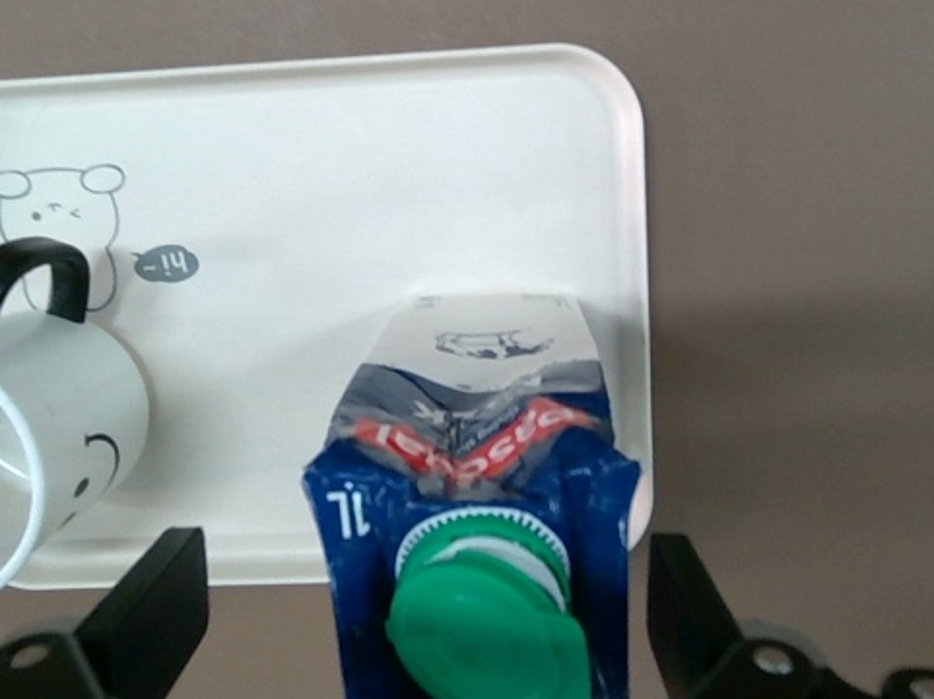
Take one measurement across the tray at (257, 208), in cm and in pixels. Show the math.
Physical size ≈ 22.1 cm
Edges: (265, 65), (299, 581)
Size in pixels = √((299 − 265)² + (581 − 65)²) = 517 px
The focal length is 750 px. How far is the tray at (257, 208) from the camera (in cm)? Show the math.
Depth = focal length × physical size ÷ size in pixels = 750 × 22.1 ÷ 517 = 32.1 cm
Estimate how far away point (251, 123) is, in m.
0.310
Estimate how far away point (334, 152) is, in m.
0.310
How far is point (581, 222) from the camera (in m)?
0.300
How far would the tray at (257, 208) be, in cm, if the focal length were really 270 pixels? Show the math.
Depth = focal length × physical size ÷ size in pixels = 270 × 22.1 ÷ 517 = 11.5 cm
